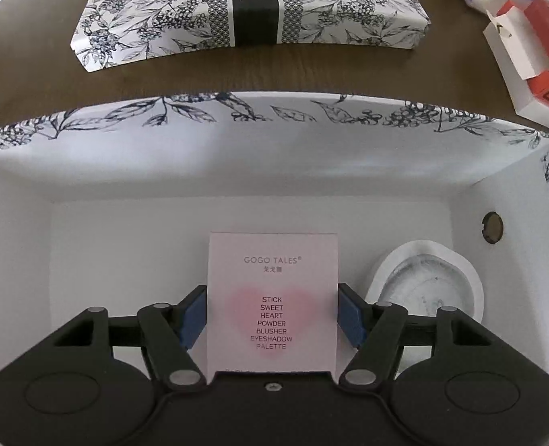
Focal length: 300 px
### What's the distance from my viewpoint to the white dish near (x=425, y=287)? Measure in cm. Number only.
15.8

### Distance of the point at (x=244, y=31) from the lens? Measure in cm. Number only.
18.8

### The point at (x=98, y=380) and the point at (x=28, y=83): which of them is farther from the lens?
point at (x=28, y=83)

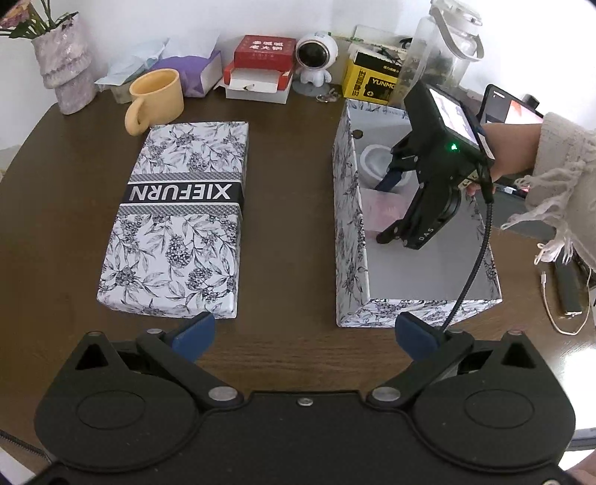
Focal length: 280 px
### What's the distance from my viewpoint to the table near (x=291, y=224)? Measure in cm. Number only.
35.7

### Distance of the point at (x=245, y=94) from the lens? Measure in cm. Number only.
45.8

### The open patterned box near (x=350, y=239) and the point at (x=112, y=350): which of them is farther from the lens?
open patterned box near (x=350, y=239)

